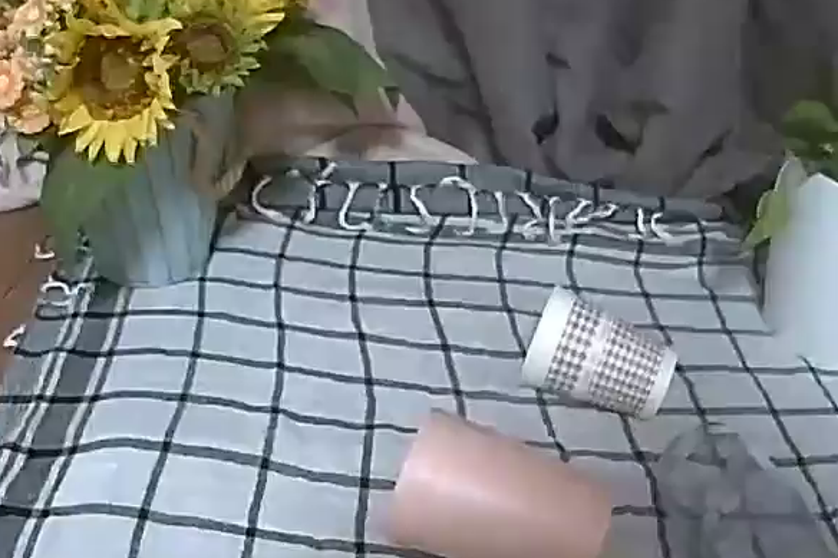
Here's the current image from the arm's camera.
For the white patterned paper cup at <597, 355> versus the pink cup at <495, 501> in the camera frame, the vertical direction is up.
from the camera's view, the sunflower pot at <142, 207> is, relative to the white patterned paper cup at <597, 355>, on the left.
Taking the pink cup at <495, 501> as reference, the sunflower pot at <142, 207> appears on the left side in the photo.
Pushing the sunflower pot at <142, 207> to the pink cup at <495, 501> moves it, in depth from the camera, closer
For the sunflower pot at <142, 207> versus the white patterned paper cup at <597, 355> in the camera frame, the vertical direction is up.
